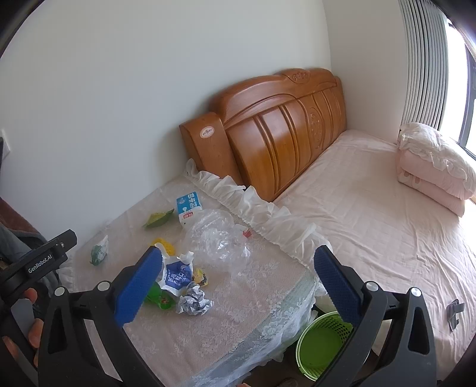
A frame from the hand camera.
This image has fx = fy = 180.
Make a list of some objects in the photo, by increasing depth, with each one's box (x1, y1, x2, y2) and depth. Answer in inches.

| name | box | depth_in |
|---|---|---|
| blue white plastic wrapper | [155, 243, 194, 297] | 12.3 |
| clear plastic bag | [181, 210, 250, 277] | 14.3 |
| blue white carton | [176, 191, 202, 227] | 18.9 |
| green leaf | [144, 209, 174, 228] | 19.3 |
| wooden headboard | [180, 68, 346, 201] | 29.4 |
| bed | [180, 69, 476, 379] | 32.3 |

